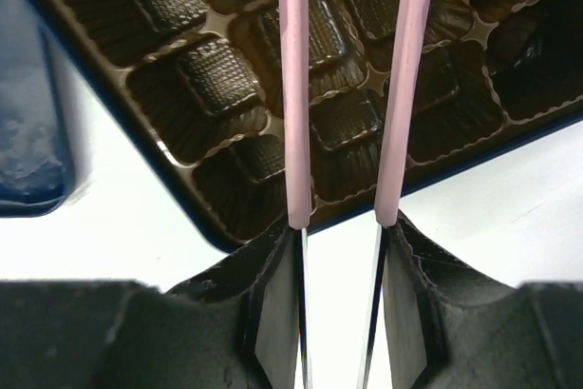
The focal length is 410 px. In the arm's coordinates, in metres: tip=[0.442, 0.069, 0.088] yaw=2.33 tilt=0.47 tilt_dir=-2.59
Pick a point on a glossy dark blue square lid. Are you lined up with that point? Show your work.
Glossy dark blue square lid: at (9, 160)
Spot straight below the gripper: (329, 139)
Offset right in the image: about -0.165 m
Offset up in the image: about -0.009 m
Image right, in the arm's axes = (cos(yaw), sin(yaw)) = (cos(2.33), sin(2.33)) = (-0.688, 0.725)
Image up, in the arm's axes = (-sin(yaw), cos(yaw)) = (-0.725, -0.688)
Move = offset right * image right + offset up * image up = -0.165 * (-0.688, 0.725) + (-0.009) * (-0.725, -0.688) = (0.120, -0.113) m
Goal = tip + move = (0.442, 0.069) + (0.120, -0.113) = (0.562, -0.044) m
Length of the move = sqrt(0.120^2 + (-0.113)^2) = 0.165 m
Lined up (within 0.02 m)? 0.165 >= 0.02, so no
